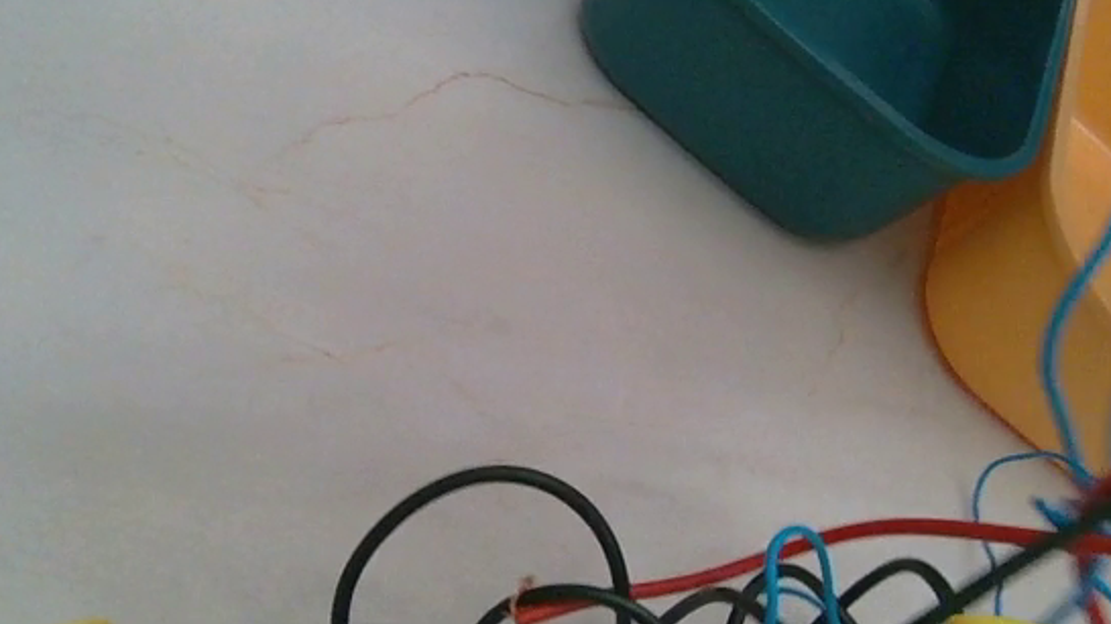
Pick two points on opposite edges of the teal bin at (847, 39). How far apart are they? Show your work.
Physical span ≈ 17.3 cm
Edge pixels: (595, 57), (1061, 57)
Apparent span = 1061 − 595 = 466 px
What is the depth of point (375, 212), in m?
0.22
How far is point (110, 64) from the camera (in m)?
0.21
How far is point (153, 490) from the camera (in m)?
0.17
